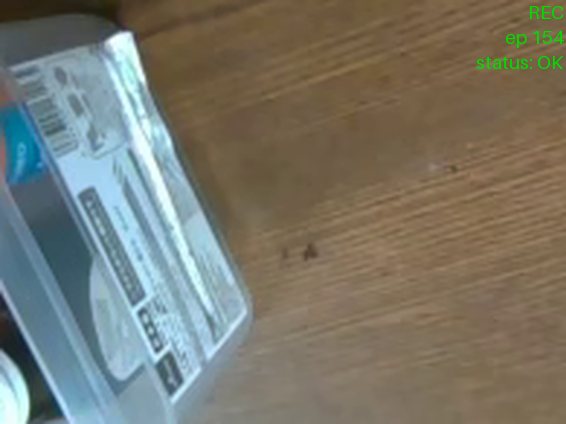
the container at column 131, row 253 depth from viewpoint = 0.253 m
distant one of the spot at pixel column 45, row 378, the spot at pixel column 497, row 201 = the spot at pixel column 497, row 201
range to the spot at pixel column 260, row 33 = 0.279 m
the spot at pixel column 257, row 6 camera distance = 0.276 m
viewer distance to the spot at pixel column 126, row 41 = 0.285 m
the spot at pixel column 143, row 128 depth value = 0.275 m
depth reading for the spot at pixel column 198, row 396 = 0.262 m
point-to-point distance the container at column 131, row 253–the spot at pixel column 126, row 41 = 0.068 m
